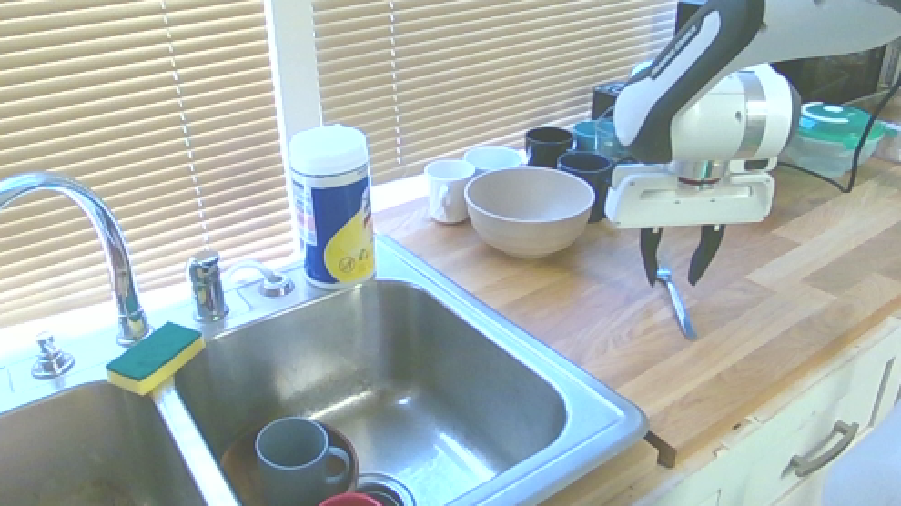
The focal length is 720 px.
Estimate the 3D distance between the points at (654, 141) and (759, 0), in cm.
18.6
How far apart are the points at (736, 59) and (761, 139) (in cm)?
15.7
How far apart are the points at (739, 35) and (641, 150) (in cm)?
17.9
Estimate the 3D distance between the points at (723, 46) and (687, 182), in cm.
30.2
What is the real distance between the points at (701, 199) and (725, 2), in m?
0.356
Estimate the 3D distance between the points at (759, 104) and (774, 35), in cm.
16.5
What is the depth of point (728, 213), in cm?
89.0
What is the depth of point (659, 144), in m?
0.723
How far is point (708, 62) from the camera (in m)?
0.614
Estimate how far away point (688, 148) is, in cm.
72.7
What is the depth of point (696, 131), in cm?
71.6
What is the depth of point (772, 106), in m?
0.710
